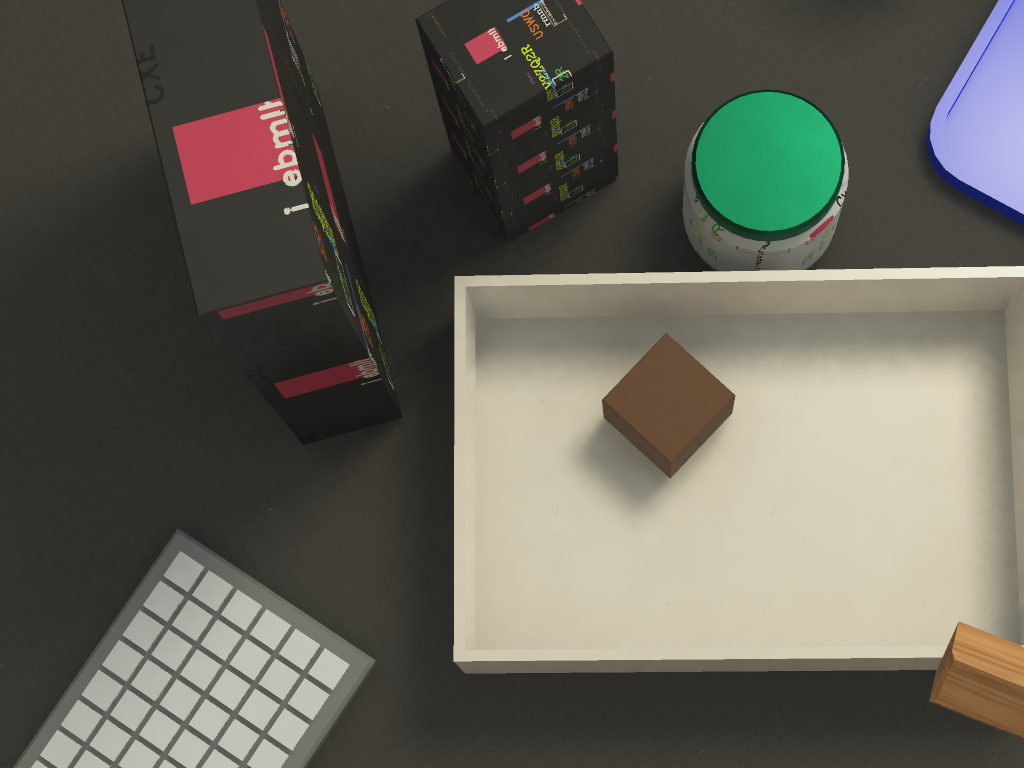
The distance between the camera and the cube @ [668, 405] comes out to 1.18 metres.
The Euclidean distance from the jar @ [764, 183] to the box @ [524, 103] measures 0.16 metres.
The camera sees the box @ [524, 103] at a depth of 1.06 metres.
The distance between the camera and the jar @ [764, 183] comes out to 1.16 metres.
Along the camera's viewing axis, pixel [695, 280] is 1.17 metres out.
